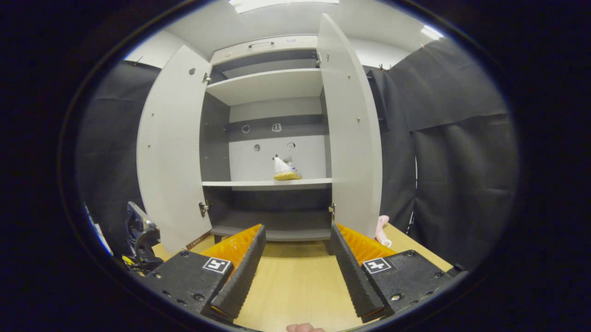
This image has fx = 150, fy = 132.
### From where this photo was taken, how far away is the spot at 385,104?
34.3 inches

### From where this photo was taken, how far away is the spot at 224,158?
26.7 inches

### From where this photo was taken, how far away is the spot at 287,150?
28.8 inches

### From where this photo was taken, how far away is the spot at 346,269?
3.3 inches

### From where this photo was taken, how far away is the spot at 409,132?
33.6 inches

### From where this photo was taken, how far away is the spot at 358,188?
9.1 inches

